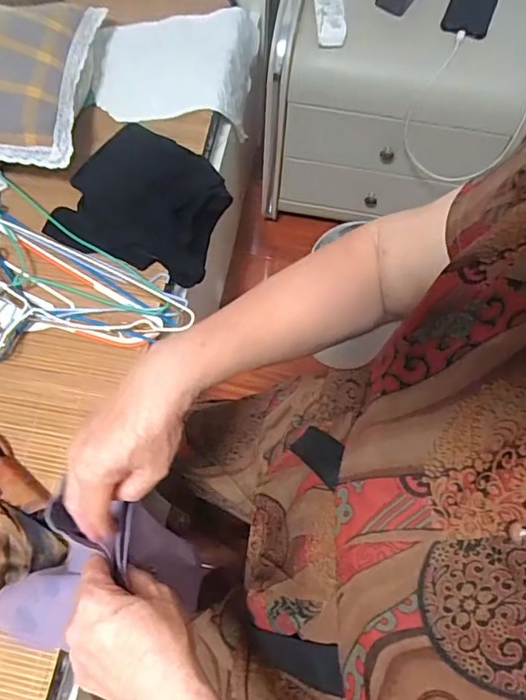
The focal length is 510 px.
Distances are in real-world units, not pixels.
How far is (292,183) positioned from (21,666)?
103.7 centimetres

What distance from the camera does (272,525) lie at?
46.5cm

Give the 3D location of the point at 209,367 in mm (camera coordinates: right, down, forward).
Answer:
(-40, 18, 362)

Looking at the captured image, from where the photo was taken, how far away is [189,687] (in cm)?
29.2

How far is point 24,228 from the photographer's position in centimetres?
79.6

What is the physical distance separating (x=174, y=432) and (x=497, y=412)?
208 mm

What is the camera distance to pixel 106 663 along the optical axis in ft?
1.010

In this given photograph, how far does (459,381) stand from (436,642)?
0.131 meters

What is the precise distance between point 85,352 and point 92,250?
0.533 feet

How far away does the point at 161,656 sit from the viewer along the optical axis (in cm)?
30.0

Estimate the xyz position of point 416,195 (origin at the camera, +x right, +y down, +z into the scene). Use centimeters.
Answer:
(31.8, -31.0, 115.6)

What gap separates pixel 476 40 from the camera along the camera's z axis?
0.950 m

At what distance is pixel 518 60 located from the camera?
94.3 centimetres

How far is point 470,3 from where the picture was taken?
3.152ft

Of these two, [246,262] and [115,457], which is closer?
[115,457]

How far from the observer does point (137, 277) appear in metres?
0.776

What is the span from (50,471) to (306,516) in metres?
0.421

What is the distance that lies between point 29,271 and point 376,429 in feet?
2.202

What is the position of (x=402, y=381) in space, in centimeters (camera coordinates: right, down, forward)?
(8.0, 2.3, 30.3)
